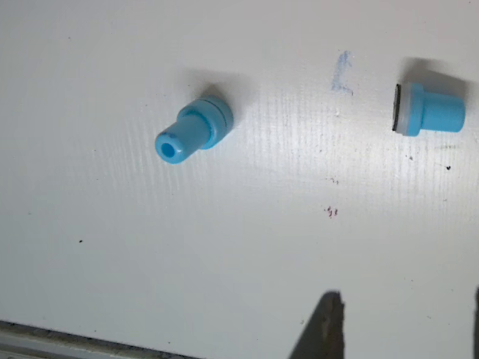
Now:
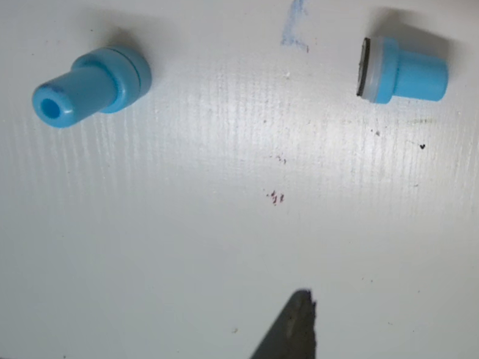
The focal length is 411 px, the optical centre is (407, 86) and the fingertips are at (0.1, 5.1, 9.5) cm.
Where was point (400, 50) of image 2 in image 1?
[425, 94]
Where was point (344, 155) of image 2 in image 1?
[385, 176]
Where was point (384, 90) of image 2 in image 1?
[413, 125]
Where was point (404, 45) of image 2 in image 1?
[429, 88]
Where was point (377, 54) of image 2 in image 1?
[406, 98]
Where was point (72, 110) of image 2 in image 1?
[182, 150]
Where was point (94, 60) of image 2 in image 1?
[193, 110]
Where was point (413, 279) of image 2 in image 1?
[445, 279]
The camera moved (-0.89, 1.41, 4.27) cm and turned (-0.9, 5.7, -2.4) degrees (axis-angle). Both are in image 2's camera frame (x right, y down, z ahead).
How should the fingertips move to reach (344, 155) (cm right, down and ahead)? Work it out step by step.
In image 1: (385, 176)
Lens distortion: small, but non-square pixels can throw off triangulation
Depth ≈ 19.9 cm
Right of the camera ≈ -3.0 cm
Down from the camera ≈ 3.1 cm
Offset = (right, down, depth) − fingertips = (-3.0, 3.1, 19.9) − (0.1, 5.1, 9.5) = (-3.1, -2.0, 10.4) cm
Is that point where the fingertips would close? no
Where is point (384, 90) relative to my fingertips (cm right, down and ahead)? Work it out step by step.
In image 1: (413, 125)
Lens distortion: small, but non-square pixels can throw off triangulation
Depth ≈ 16.6 cm
Right of the camera = (x − centre x) × depth / focal length = (384 − 407) × 16.6 / 411 = -0.9 cm
Down from the camera = (y − centre y) × depth / focal length = (90 − 86) × 16.6 / 411 = 0.2 cm
Offset = (right, down, depth) − fingertips = (-0.9, 0.2, 16.6) − (0.1, 5.1, 9.5) = (-1.0, -4.9, 7.1) cm
Is that point where the fingertips would close? no
